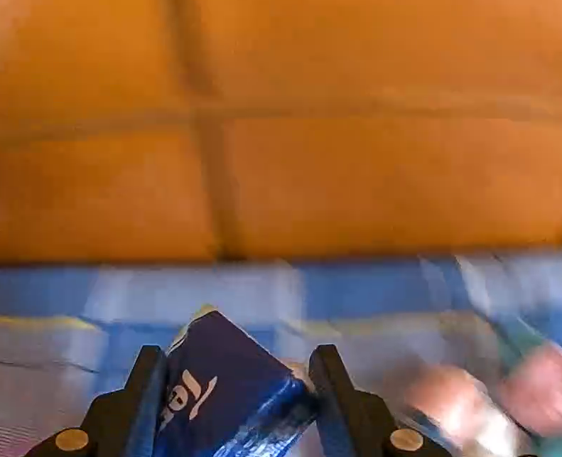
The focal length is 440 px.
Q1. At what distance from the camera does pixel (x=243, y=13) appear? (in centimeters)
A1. 27 centimeters

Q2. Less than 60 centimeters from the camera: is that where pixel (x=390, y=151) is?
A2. yes

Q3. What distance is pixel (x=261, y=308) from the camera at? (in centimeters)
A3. 38 centimeters

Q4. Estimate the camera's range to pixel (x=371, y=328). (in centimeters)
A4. 36 centimeters

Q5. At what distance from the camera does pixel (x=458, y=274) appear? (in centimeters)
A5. 39 centimeters

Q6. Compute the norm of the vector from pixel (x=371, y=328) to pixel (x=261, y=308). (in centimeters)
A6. 10 centimeters

